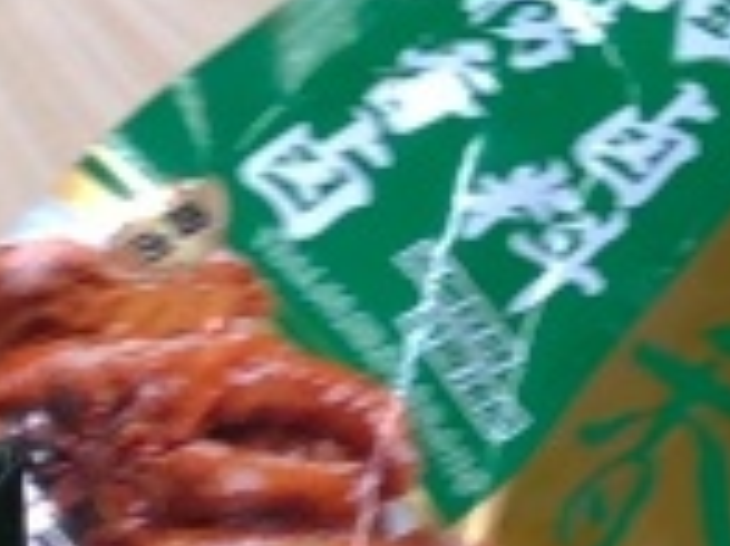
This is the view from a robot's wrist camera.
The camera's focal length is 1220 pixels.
<question>Is it the point at (693, 437) or the point at (242, 325) that's closer to the camera?
(A) the point at (693, 437)
(B) the point at (242, 325)</question>
<answer>A</answer>
<question>Guess how far the point at (103, 286) is from the lens.
(A) 58.2 centimetres
(B) 35.4 centimetres
(C) 21.5 centimetres
(D) 13.1 centimetres</question>
<answer>C</answer>
<question>So how far away from us is the pouch at pixel (521, 309) in this picture?
(A) 13.4 centimetres
(B) 20.6 centimetres</question>
<answer>B</answer>
<question>Camera distance of the point at (498, 476)?
(A) 9.9 centimetres
(B) 37.9 centimetres
(C) 19.3 centimetres</question>
<answer>C</answer>
<question>Determine whether the point at (643, 36) is positioned at a distance of less than 30 centimetres from the camera.
(A) Yes
(B) No</question>
<answer>A</answer>
<question>How far away from the viewer does the point at (8, 108) sit?
(A) 26.3 centimetres
(B) 49.3 centimetres</question>
<answer>A</answer>
<question>Please report the distance between the lens and the point at (443, 465).
(A) 85.9 centimetres
(B) 40.7 centimetres
(C) 19.3 centimetres
(D) 181.2 centimetres</question>
<answer>C</answer>
